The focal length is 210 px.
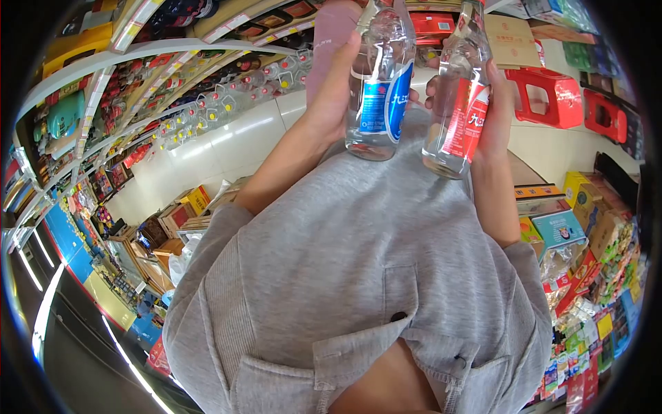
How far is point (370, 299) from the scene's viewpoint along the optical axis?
0.490ft

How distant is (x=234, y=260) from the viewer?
0.17 meters

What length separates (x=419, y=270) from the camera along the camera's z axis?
0.549 ft

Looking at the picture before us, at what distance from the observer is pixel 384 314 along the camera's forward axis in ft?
0.48

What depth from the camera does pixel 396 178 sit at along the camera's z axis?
261 millimetres

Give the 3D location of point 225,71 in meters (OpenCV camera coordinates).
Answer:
(-0.657, -0.891, 1.013)

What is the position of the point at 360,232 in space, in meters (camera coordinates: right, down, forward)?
(0.029, 0.019, 0.198)

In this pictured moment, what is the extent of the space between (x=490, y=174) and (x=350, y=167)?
195 mm

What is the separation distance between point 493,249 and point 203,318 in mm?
312

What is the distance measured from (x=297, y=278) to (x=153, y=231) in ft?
8.26

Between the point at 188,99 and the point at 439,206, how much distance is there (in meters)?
1.76

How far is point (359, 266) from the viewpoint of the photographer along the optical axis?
17.2cm

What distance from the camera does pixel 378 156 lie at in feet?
0.80

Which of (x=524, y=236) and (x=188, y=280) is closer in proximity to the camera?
(x=188, y=280)

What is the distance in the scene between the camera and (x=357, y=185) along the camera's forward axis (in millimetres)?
240

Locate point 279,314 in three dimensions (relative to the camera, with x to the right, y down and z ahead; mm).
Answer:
(-37, 77, 144)

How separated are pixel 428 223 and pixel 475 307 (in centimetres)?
10.9

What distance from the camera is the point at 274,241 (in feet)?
0.60

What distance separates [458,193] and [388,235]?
5.78 inches
